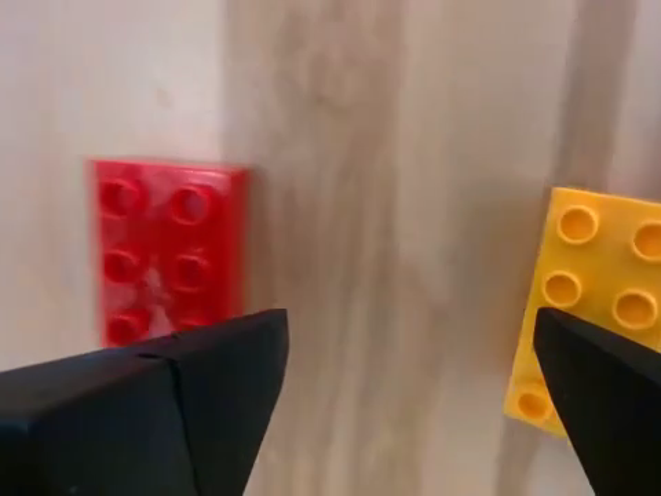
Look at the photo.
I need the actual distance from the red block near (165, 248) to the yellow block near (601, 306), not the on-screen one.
104 millimeters
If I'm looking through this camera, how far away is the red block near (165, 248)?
106 millimeters
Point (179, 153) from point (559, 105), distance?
100 millimeters
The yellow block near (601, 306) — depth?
102 millimeters
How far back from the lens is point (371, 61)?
112 millimeters
